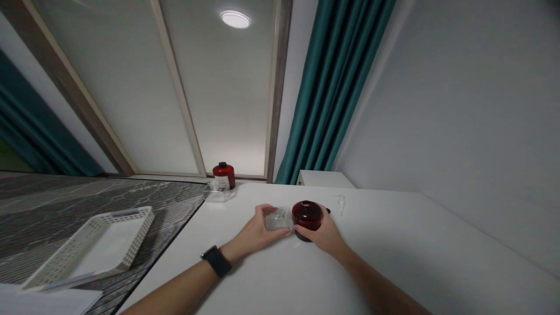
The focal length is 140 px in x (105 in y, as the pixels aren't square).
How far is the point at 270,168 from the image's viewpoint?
154.3cm

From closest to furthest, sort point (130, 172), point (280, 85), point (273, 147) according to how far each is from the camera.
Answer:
1. point (280, 85)
2. point (273, 147)
3. point (130, 172)

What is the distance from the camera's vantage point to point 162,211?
645 millimetres

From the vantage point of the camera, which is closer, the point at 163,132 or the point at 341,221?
the point at 341,221

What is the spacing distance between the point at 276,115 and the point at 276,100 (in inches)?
5.85

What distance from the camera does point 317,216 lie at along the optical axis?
32.6 cm

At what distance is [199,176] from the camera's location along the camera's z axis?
1871 millimetres

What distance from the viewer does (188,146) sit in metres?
1.546

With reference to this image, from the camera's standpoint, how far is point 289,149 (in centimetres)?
126.8

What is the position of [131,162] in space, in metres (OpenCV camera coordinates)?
(-1.856, 0.045, 1.725)

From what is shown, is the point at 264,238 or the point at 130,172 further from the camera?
the point at 130,172

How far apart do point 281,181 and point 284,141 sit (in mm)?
593

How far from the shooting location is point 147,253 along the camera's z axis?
480 millimetres

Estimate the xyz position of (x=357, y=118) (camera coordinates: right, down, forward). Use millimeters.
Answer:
(648, -457, 1140)

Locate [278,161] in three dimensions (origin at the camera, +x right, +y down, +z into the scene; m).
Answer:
(-0.016, 0.020, 1.432)

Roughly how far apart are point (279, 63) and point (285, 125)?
54.2 cm

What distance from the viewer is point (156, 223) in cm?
58.9

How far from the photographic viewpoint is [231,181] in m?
0.535

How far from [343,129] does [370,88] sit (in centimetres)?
40.9

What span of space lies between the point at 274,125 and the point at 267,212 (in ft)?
3.481

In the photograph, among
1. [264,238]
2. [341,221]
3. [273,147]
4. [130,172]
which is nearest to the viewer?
[264,238]

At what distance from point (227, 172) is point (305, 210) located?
32.9 cm
